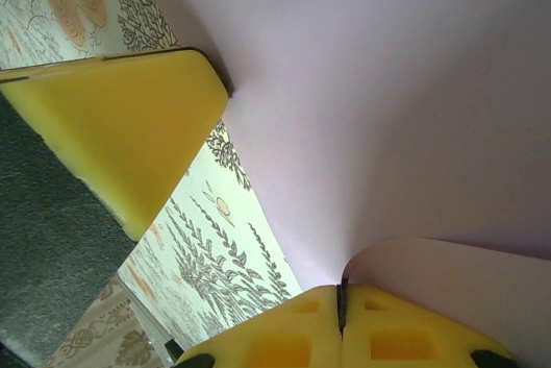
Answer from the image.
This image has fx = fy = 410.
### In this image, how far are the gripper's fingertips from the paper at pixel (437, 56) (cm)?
6.3

